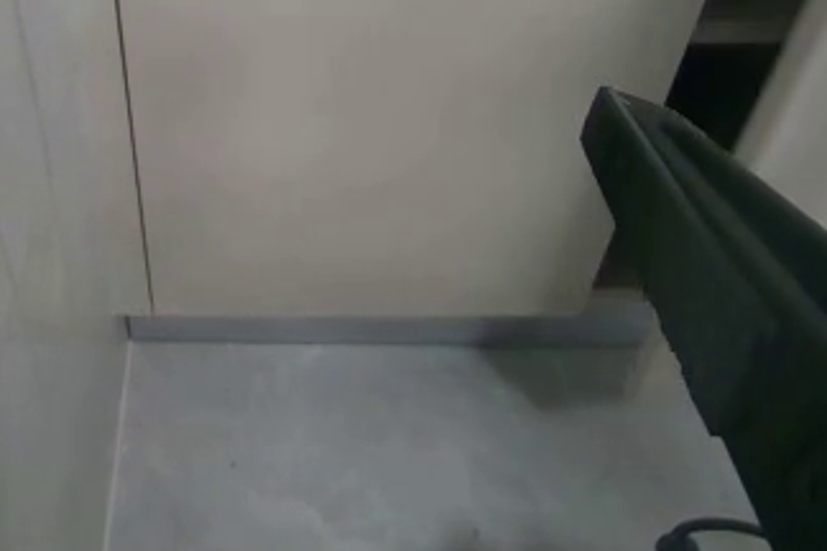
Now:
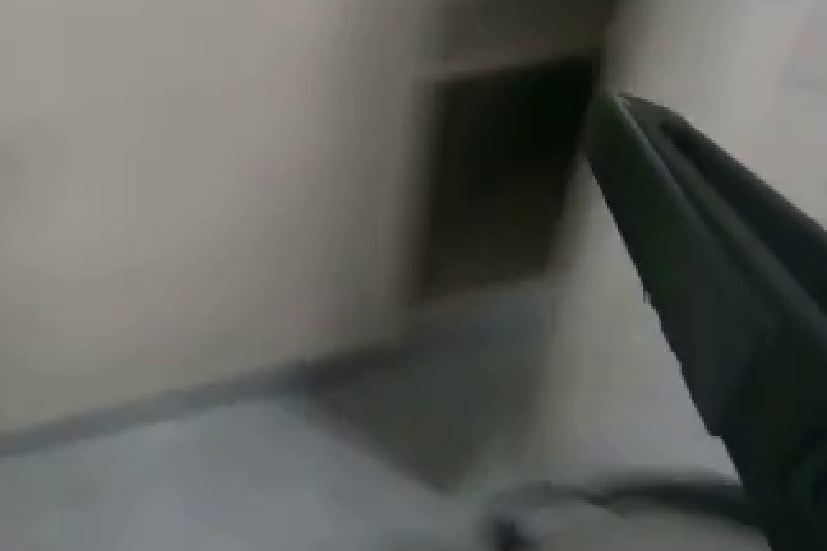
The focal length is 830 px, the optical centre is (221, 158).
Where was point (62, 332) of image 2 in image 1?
[246, 232]
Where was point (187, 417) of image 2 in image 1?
[348, 346]
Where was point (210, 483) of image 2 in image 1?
[359, 416]
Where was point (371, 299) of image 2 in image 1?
[570, 270]
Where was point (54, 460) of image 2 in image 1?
[211, 357]
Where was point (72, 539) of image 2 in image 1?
[215, 435]
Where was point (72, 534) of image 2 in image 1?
[216, 430]
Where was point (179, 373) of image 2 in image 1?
[351, 301]
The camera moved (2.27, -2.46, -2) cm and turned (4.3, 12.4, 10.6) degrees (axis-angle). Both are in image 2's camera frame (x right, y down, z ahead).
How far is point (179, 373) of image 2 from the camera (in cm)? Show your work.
In image 1: (351, 301)
Lens distortion: small
Without the rotation = (351, 301) rotated by (-4.3, -12.4, -10.6) degrees = (202, 354)
Shift in x = 202 − 179 = 23 px
Pixels from centre = 202 − 221 = -19 px
Depth = (focal length × move right − pixels from centre × move ahead) / shift = (830 × 2.27 − (-19) × (-2)) / 23 = (1884.1 − 38) / 23 = 1846.1 / 23 = 80.3 cm
